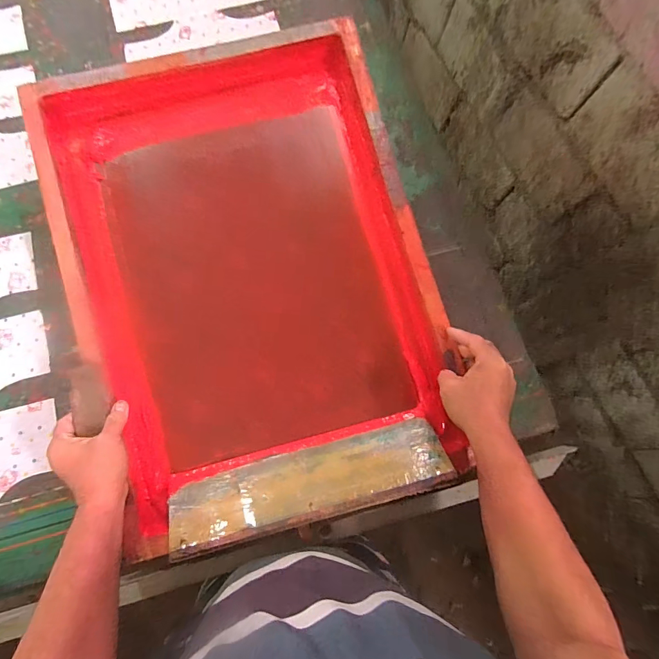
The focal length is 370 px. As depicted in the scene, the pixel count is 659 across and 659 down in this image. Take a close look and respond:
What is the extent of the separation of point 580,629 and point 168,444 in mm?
517

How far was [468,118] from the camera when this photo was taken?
62.55 inches

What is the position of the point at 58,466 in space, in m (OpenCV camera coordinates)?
(-0.338, 0.170, 0.416)

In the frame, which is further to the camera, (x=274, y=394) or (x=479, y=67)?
(x=479, y=67)

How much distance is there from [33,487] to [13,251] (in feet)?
1.32

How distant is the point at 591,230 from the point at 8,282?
152.5 centimetres

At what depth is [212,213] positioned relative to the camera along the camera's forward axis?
61.1 cm

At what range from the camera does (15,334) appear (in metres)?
0.57

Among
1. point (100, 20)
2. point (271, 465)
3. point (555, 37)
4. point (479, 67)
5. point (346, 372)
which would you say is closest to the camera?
point (271, 465)

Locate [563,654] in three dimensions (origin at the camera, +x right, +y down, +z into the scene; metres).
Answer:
(0.213, 0.299, 0.331)

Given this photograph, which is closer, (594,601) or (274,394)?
(594,601)

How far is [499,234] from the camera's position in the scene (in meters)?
1.62

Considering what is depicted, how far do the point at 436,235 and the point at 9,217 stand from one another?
75.5cm

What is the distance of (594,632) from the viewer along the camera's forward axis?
0.34 metres

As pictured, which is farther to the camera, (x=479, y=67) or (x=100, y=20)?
(x=479, y=67)

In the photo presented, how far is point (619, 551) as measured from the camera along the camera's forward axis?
1544 mm

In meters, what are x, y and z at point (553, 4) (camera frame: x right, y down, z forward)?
(0.601, -0.877, 1.169)

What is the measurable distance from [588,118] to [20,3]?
141.8 centimetres

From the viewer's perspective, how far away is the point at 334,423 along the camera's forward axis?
1.850ft

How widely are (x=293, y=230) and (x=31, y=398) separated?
49.7 cm

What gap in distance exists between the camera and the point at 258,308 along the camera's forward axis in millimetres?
579

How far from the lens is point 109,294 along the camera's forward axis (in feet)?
1.76

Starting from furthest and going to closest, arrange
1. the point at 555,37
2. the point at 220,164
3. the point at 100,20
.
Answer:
the point at 555,37
the point at 100,20
the point at 220,164
